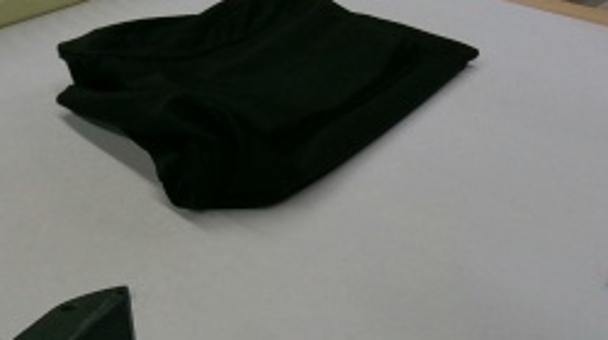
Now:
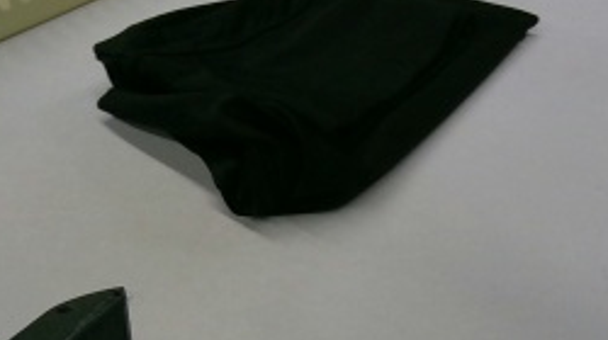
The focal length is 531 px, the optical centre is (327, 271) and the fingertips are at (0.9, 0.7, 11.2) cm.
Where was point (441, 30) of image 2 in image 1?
[386, 55]
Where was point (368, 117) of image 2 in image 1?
[309, 125]
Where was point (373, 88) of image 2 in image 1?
[317, 101]
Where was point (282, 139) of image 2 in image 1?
[221, 137]
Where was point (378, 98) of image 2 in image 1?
[320, 109]
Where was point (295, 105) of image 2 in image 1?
[237, 108]
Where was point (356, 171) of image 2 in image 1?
[291, 171]
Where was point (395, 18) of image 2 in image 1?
[345, 41]
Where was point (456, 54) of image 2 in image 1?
[398, 77]
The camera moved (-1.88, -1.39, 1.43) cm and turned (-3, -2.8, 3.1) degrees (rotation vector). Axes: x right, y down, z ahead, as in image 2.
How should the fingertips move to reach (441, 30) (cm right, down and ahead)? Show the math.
In image 1: (386, 55)
Lens distortion: small
Corrected for the turn = (386, 55) rotated by (3, 2.8, -3.1) degrees = (401, 17)
Shift in x = 401 − 441 = -40 px
Pixels from centre = 401 − 327 = 74 px
Depth = (focal length × move right − pixels from centre × move ahead) ÷ shift = (531 × (-1.88) − 74 × 1.43) ÷ (-40) = (-998.28 − 105.82) ÷ (-40) = -1104.1 ÷ (-40) = 27.6 cm
Right of the camera ≈ 6.0 cm
Down from the camera ≈ -12.6 cm
Offset = (right, down, depth) − fingertips = (6.0, -12.6, 27.6) − (0.9, 0.7, 11.2) = (5.1, -13.3, 16.4) cm
Between the fingers? no
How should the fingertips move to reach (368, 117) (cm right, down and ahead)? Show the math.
In image 1: (309, 125)
Lens distortion: small
Corrected for the turn = (309, 125) rotated by (3, 2.8, -3.1) degrees = (326, 95)
Shift in x = 326 − 368 = -42 px
Pixels from centre = 326 − 327 = -1 px
Depth = (focal length × move right − pixels from centre × move ahead) ÷ shift = (531 × (-1.88) − (-1) × 1.43) ÷ (-42) = (-998.28 − (-1.43)) ÷ (-42) = -996.85 ÷ (-42) = 23.7 cm
Right of the camera = (x − centre x) × depth ÷ focal length = (368 − 327) × 23.7 ÷ 531 = 1.8 cm
Down from the camera = (y − centre y) × depth ÷ focal length = (117 − 271) × 23.7 ÷ 531 = -6.9 cm
Offset = (right, down, depth) − fingertips = (1.8, -6.9, 23.7) − (0.9, 0.7, 11.2) = (0.9, -7.6, 12.5) cm
Between the fingers? no
